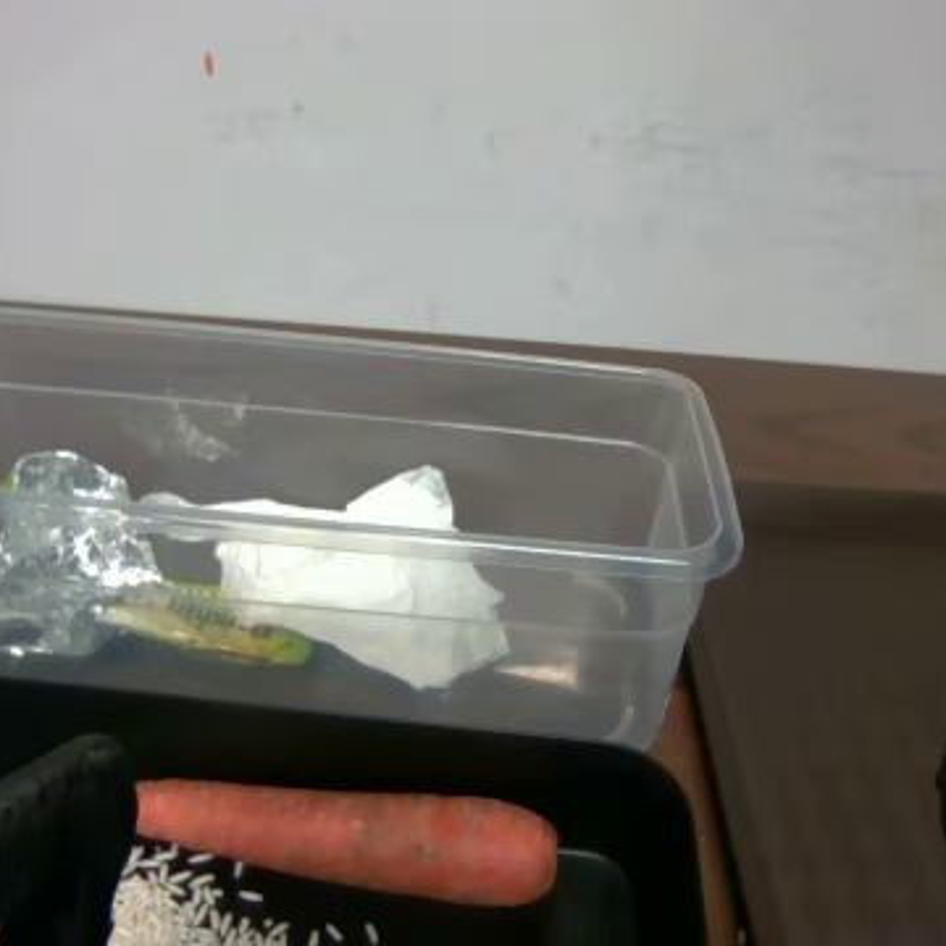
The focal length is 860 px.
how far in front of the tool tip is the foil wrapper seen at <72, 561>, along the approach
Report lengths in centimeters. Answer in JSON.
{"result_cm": 14.8}
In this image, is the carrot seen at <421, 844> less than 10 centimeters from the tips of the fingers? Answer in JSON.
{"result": false}
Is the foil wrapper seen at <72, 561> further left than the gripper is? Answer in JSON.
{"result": true}
